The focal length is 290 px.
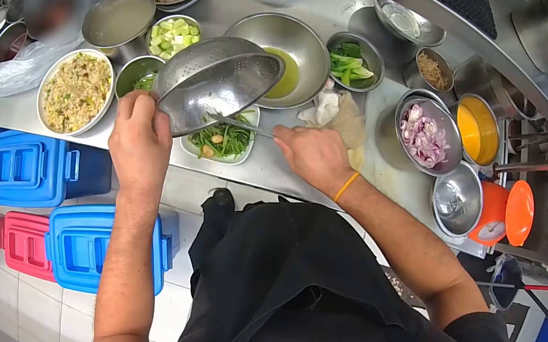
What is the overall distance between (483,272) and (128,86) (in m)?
1.900

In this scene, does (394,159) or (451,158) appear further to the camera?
(394,159)

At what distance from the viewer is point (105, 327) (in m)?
0.303

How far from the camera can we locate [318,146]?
43.2cm

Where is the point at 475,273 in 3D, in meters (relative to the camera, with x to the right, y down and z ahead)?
(1.236, 0.532, 1.305)

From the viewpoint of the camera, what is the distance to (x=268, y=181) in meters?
0.626

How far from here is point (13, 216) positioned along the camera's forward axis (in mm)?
853

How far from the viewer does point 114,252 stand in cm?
33.0

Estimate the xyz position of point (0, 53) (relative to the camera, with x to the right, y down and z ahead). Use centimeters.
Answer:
(-77.9, -41.1, 50.3)

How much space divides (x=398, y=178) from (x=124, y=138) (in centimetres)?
57.9

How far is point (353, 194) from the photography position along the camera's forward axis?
0.413m

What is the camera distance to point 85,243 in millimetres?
809

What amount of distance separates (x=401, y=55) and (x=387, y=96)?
0.654ft

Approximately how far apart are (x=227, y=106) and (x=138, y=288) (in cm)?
35.8

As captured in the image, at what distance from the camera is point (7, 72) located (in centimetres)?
46.1

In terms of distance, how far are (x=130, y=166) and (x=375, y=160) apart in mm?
512

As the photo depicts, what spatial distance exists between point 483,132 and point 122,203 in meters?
0.857

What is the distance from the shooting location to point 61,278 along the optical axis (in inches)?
29.90

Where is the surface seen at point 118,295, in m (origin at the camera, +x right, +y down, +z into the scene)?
(-0.207, 0.166, 0.316)
